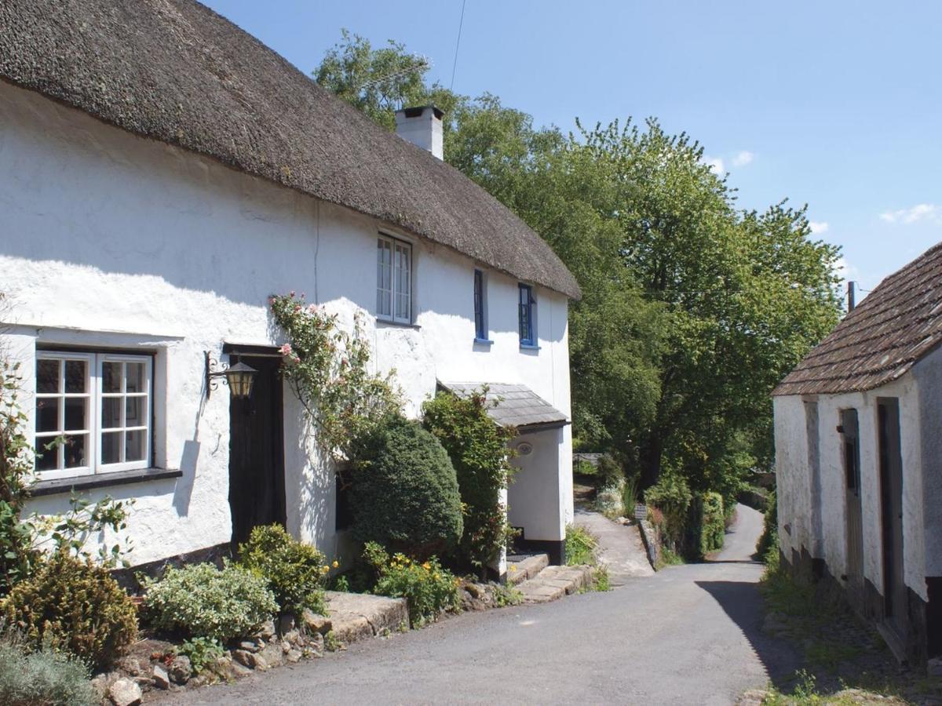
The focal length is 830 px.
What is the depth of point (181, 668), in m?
6.27
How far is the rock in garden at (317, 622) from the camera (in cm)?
781.6
